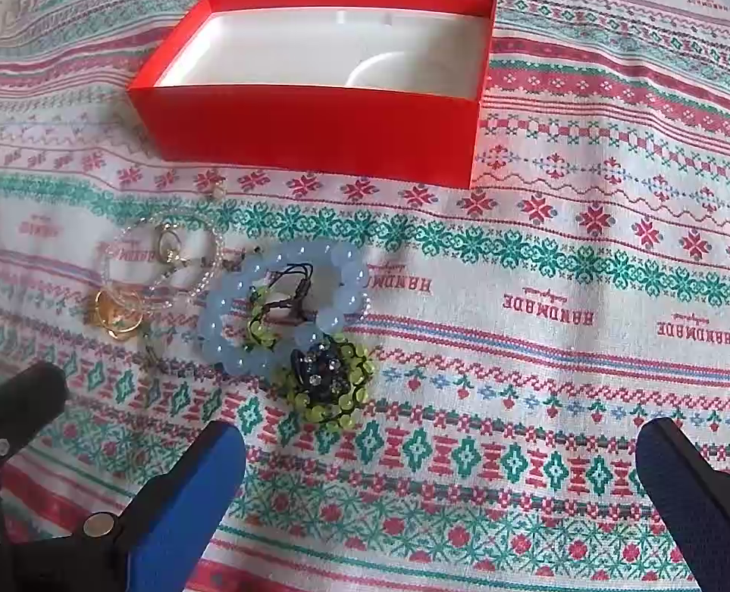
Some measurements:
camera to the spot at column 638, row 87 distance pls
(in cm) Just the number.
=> 22.8
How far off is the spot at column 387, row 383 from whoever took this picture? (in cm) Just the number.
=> 18.1
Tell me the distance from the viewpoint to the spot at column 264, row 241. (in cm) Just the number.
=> 21.9
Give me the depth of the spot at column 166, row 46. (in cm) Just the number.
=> 22.1
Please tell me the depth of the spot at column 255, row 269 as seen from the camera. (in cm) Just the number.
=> 21.2
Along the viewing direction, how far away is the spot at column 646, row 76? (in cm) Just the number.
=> 23.0
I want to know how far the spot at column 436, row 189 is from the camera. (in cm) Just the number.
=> 22.2
